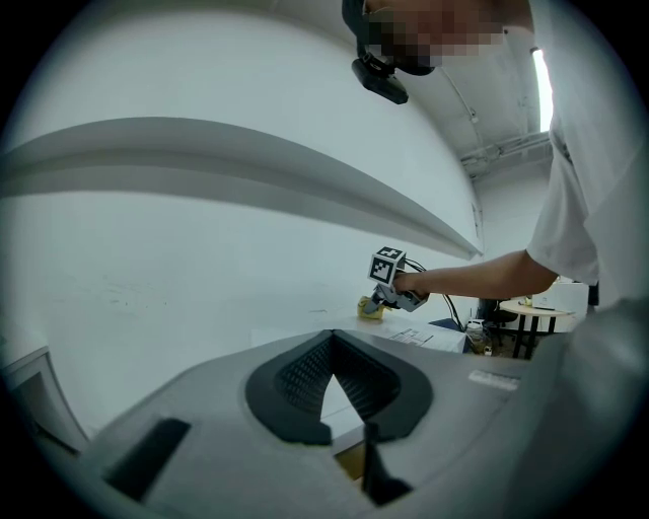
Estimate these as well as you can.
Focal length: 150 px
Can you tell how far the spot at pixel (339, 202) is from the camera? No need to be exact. Roughly 64 cm from the viewpoint.
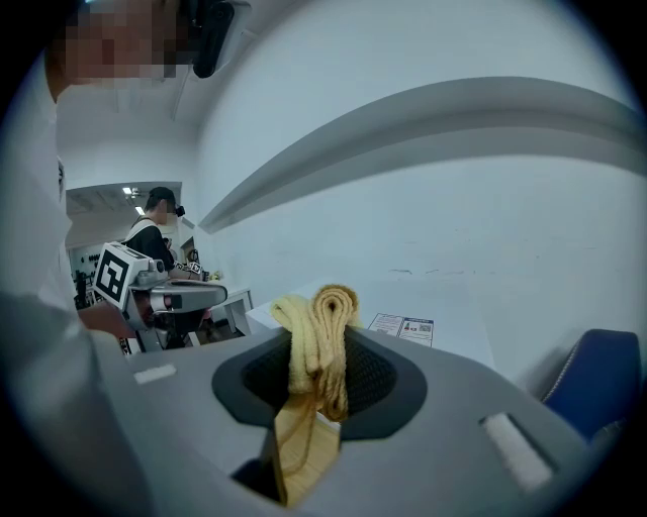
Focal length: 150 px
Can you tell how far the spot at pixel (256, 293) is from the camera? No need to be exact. Roughly 116 cm from the viewpoint.
